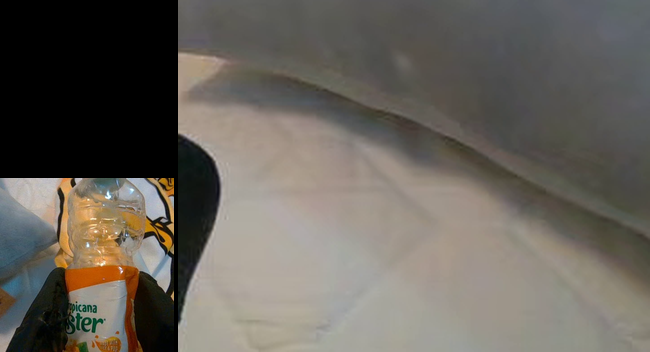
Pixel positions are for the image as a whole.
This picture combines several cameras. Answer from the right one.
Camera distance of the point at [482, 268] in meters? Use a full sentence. The depth of the point at [482, 268] is 0.352 m.
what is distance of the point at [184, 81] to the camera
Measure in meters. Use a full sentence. The scene depth at the point at [184, 81] is 0.520 m.
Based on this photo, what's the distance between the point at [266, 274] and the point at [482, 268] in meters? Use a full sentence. The real-world distance between the point at [266, 274] and the point at [482, 268] is approximately 0.115 m.
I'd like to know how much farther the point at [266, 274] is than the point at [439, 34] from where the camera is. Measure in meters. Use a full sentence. Along the depth axis, the point at [266, 274] lies beyond the point at [439, 34] by 0.101 m.
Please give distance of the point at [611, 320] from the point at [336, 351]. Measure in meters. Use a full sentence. The point at [336, 351] lies at a distance from the point at [611, 320] of about 0.127 m.
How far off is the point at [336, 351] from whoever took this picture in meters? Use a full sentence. The image puts the point at [336, 351] at a depth of 0.355 m.
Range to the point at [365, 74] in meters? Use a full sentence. The scene depth at the point at [365, 74] is 0.329 m.
